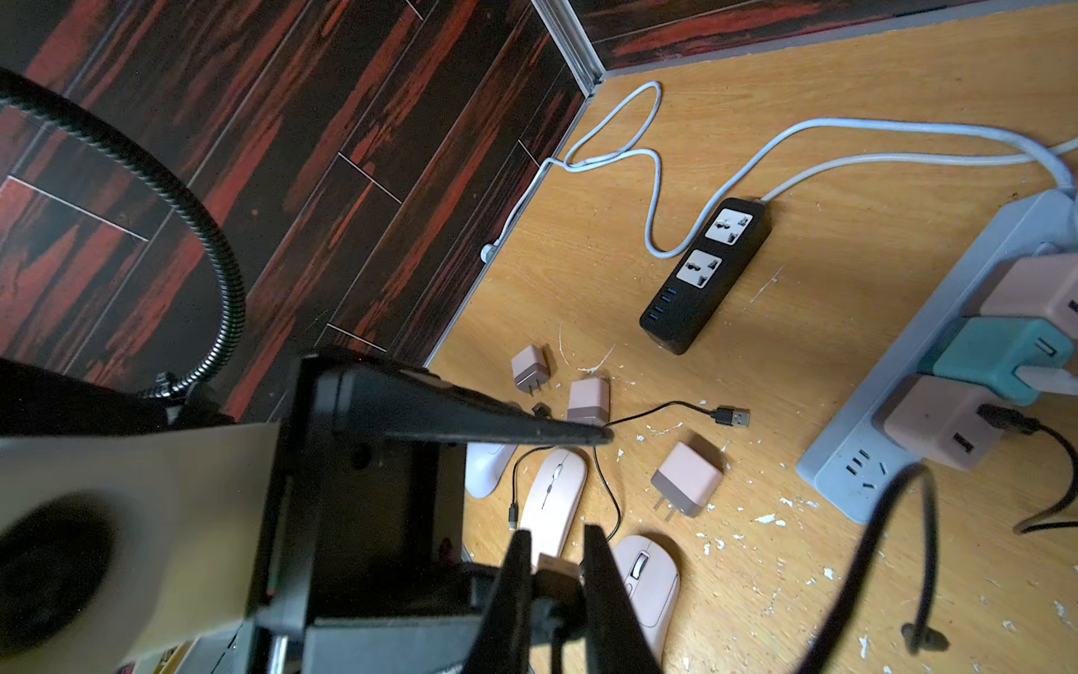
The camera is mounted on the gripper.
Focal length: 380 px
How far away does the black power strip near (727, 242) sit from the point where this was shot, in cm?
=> 37.4 cm
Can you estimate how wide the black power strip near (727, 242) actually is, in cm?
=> 5.5 cm
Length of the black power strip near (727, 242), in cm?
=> 16.1 cm
